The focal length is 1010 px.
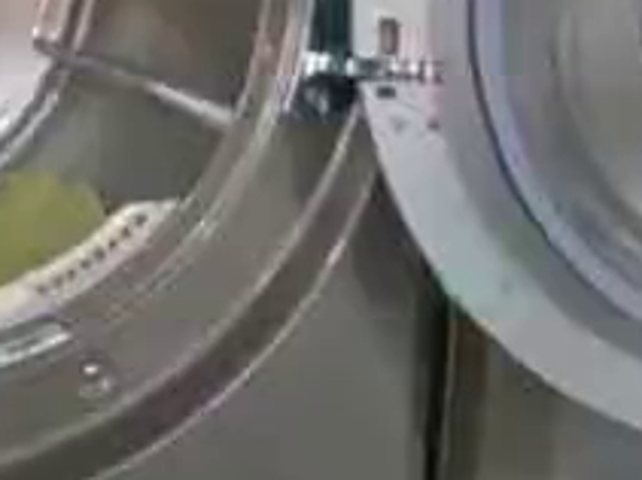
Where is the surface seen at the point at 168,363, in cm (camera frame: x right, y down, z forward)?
(-0.8, 0.6, 5.2)

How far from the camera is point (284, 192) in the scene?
54 millimetres

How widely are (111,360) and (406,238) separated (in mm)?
18

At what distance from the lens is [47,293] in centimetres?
5.1

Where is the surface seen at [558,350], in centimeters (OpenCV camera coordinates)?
(1.1, 0.5, 5.3)

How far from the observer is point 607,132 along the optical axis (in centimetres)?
5.3

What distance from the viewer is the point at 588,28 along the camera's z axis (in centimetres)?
5.1

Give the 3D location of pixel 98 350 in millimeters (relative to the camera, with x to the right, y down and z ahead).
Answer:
(-11, 6, 51)

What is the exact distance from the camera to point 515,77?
0.049 m

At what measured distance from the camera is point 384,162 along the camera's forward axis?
5.1 centimetres

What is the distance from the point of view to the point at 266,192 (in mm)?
54

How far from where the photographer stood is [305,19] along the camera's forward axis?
0.170ft

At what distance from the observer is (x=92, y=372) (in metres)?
0.051
